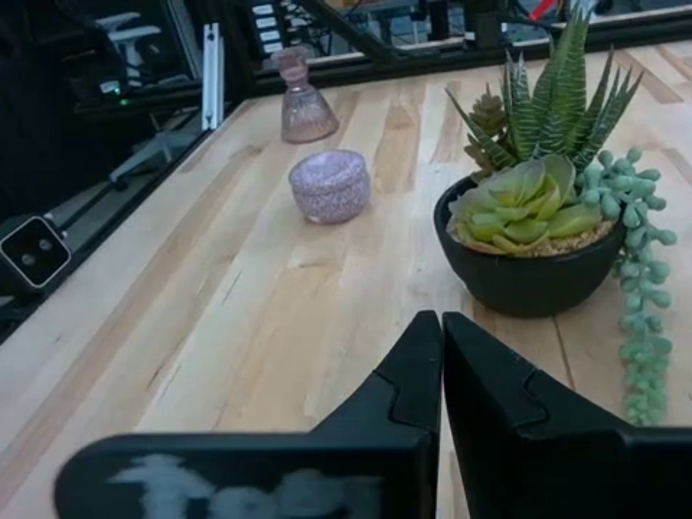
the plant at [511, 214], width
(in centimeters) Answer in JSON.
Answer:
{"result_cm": 5.8}
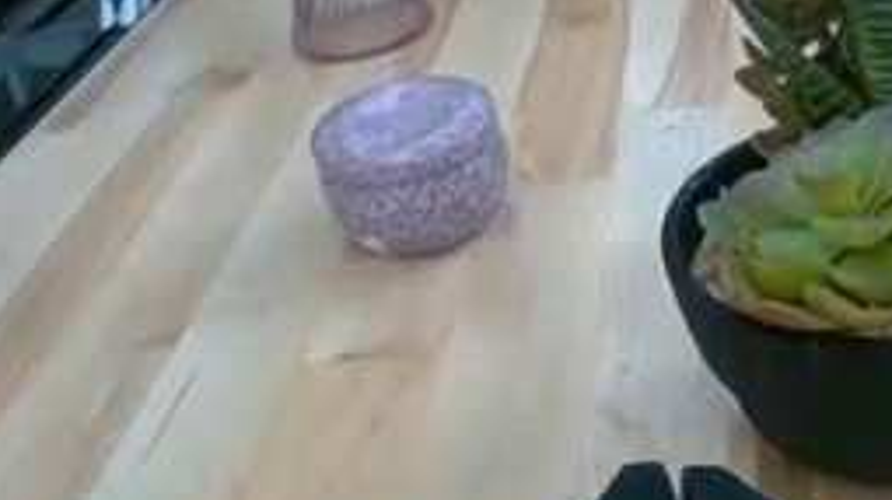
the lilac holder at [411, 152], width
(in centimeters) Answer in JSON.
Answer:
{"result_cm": 5.9}
